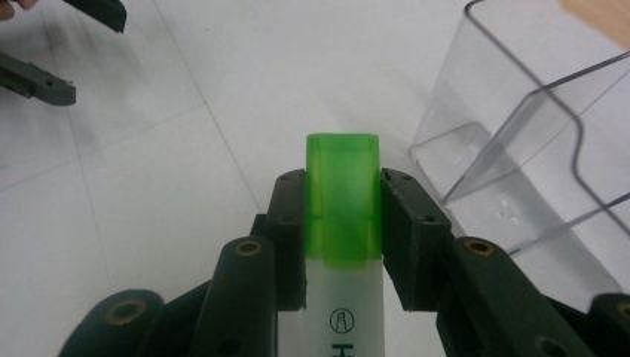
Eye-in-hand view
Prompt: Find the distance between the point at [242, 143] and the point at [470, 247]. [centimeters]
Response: 17.5 centimeters

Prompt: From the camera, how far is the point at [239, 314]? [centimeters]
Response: 5.1 centimeters

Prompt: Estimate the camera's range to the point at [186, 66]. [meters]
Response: 0.253 meters

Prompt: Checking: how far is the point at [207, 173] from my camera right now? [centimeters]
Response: 21.0 centimeters

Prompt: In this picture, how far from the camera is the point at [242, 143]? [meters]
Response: 0.219 meters

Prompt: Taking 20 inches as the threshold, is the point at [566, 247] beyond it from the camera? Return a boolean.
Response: false

